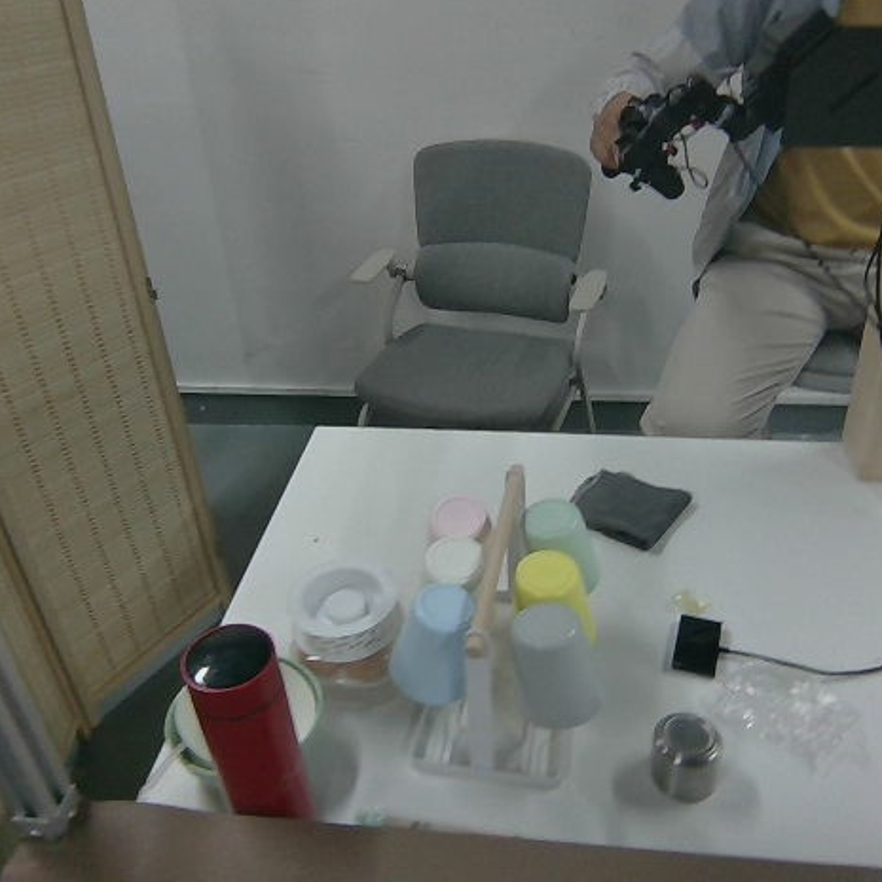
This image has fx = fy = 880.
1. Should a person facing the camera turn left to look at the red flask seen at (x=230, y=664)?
no
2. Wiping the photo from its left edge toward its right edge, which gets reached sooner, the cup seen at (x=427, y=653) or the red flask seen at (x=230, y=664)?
the red flask
